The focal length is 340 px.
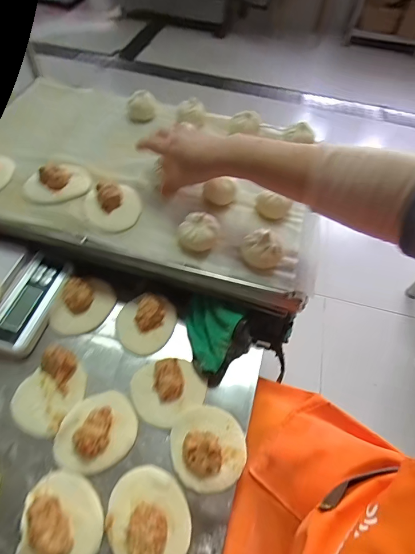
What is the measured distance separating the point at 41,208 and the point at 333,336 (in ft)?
4.264

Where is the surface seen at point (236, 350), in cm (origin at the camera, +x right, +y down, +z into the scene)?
(4.1, 10.2, 47.4)

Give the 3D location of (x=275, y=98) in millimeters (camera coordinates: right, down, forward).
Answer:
(481, -1265, 2412)

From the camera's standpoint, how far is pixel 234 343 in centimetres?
47.3

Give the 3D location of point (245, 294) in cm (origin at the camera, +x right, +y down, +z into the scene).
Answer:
(5.3, 2.4, 47.7)

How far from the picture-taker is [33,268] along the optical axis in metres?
0.510

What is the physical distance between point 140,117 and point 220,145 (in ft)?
1.095

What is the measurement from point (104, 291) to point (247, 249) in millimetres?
226

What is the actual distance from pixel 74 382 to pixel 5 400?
84 millimetres

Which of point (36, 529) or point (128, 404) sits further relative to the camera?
point (128, 404)

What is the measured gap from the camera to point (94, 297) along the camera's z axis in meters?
0.514

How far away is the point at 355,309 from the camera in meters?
1.474

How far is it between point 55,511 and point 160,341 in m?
0.223

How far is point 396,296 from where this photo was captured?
142.7cm

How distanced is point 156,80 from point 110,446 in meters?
2.721

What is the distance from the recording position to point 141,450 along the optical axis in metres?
0.408

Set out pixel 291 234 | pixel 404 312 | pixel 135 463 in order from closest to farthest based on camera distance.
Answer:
pixel 135 463 → pixel 291 234 → pixel 404 312

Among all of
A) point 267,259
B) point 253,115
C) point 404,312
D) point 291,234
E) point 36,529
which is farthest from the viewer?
point 404,312

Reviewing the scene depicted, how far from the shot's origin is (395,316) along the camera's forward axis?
145.7 centimetres

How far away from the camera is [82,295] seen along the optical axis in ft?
1.601

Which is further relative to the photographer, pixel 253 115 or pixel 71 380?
pixel 253 115

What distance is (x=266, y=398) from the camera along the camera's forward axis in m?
0.513

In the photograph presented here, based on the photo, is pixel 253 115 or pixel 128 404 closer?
pixel 128 404
